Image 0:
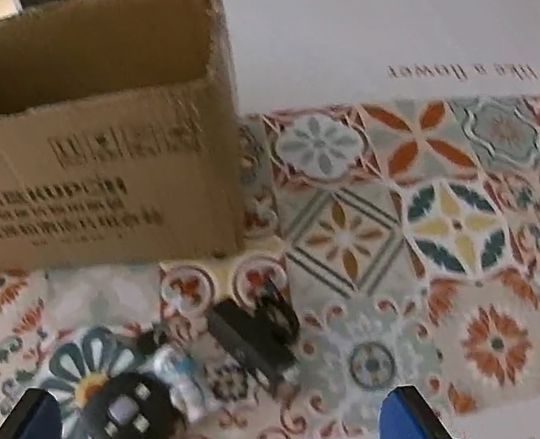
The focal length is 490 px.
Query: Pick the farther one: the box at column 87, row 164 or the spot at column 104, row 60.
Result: spot at column 104, row 60
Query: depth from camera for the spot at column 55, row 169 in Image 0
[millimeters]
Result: 264
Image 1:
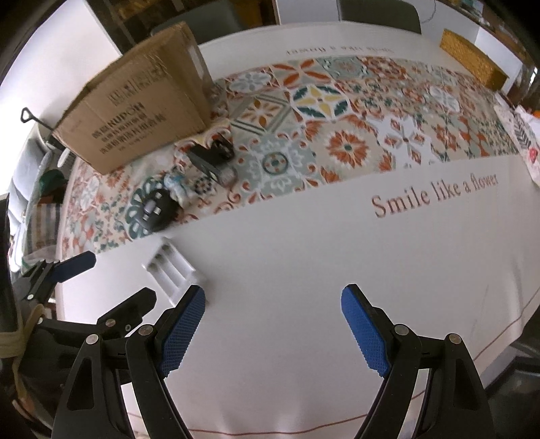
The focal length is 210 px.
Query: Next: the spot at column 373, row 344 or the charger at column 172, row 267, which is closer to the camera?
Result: spot at column 373, row 344
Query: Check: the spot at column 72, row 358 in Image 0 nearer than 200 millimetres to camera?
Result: no
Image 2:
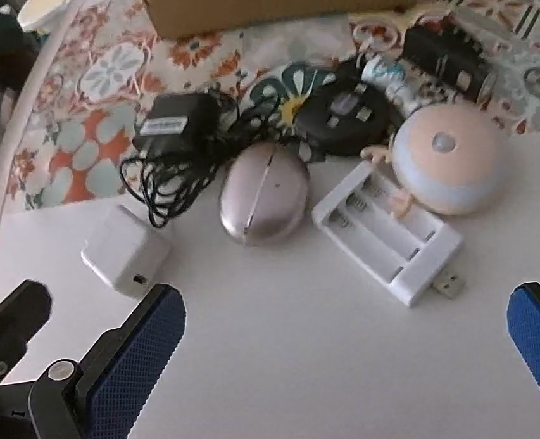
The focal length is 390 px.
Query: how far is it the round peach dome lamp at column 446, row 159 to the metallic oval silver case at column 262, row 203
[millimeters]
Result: 100
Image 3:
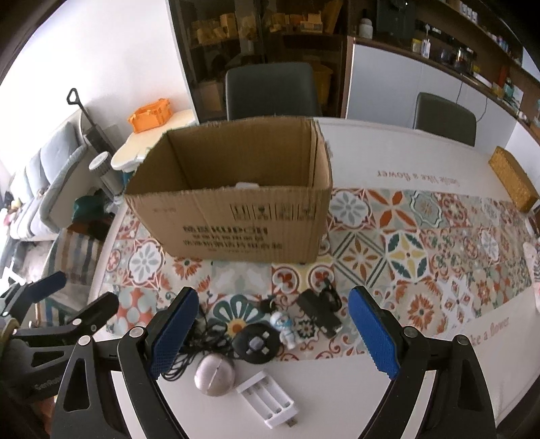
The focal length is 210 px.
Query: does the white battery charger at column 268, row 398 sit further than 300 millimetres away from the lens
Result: no
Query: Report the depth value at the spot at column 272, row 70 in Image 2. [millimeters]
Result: 284
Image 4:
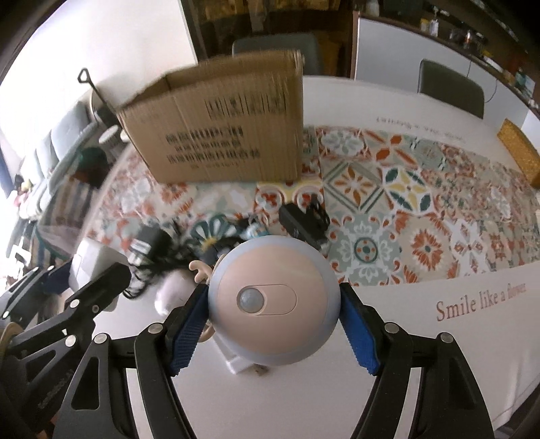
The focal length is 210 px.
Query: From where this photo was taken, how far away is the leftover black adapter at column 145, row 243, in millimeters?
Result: 222
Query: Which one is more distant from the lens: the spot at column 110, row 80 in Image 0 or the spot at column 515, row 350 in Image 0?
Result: spot at column 110, row 80 in Image 0
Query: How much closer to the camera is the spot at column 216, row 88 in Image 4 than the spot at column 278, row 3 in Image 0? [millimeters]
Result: 422
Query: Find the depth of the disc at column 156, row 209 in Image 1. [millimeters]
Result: 212
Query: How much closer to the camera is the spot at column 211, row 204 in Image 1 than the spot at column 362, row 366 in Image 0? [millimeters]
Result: 67
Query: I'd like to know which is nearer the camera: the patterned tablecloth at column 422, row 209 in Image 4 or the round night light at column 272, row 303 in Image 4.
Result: round night light
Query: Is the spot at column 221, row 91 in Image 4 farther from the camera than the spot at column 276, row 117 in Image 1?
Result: no
